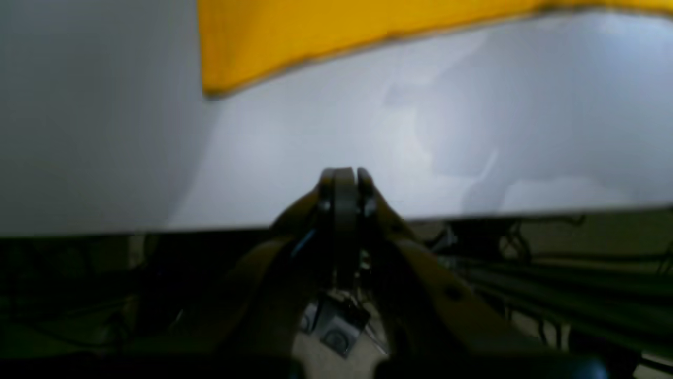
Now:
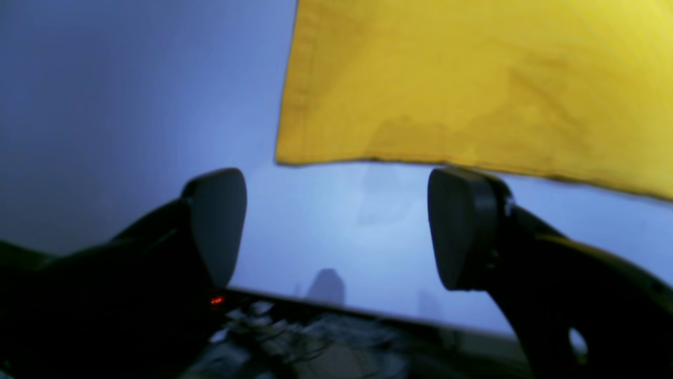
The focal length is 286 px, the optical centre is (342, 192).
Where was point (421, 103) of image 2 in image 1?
out of view
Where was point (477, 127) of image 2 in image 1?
out of view
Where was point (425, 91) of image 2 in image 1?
out of view
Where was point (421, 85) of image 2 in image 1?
out of view
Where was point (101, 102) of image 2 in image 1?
[66, 89]
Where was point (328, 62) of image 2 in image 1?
out of view
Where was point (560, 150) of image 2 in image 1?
out of view
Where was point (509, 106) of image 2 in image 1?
out of view
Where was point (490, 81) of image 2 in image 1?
out of view
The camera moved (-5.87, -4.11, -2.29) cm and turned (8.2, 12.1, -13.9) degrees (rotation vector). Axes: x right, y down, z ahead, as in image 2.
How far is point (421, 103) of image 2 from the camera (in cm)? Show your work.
In image 1: out of view, so can't triangulate
Depth ≈ 23.5 cm
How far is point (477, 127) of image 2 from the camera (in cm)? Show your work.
In image 1: out of view, so can't triangulate
Depth ≈ 23.6 cm
